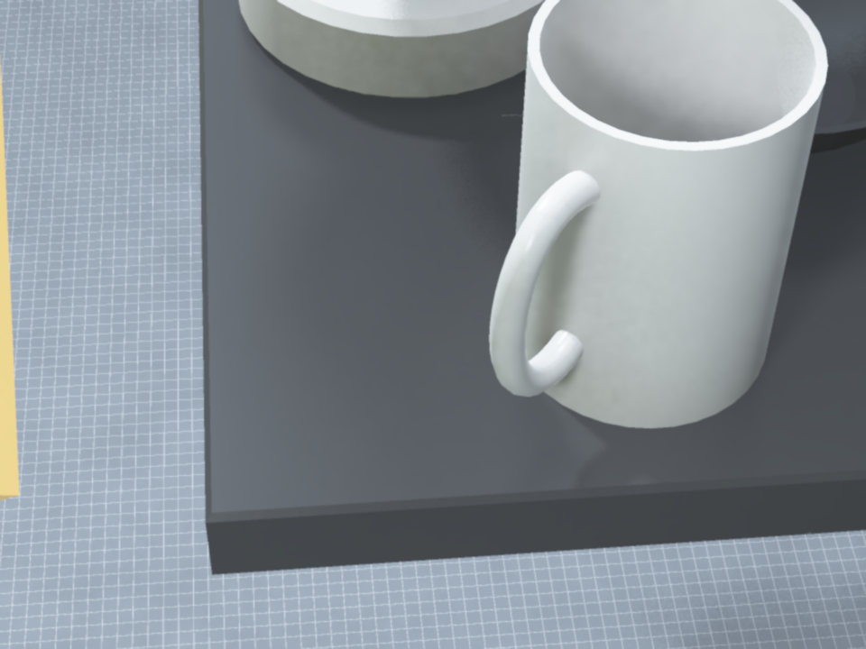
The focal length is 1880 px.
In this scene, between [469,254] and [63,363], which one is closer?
[469,254]

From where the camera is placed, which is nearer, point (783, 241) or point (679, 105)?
point (783, 241)

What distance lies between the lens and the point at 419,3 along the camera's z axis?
2.112 feet

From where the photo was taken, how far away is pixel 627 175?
49.1cm

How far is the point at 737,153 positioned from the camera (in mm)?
484

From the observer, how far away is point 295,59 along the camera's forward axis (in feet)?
2.177

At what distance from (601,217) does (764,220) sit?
0.045 m

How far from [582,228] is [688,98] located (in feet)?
0.253

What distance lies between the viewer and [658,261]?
51.1cm

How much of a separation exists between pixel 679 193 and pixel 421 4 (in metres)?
0.182

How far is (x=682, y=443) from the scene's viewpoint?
0.560 meters

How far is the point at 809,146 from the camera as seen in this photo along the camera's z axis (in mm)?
513

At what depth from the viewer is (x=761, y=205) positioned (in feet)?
1.656

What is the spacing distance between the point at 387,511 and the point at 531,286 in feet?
0.298

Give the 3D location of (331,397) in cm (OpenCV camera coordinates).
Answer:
(-3.1, 2.2, 57.0)

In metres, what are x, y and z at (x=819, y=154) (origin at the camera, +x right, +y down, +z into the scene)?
(0.133, -0.058, 0.646)

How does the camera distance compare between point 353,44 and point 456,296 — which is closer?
point 456,296
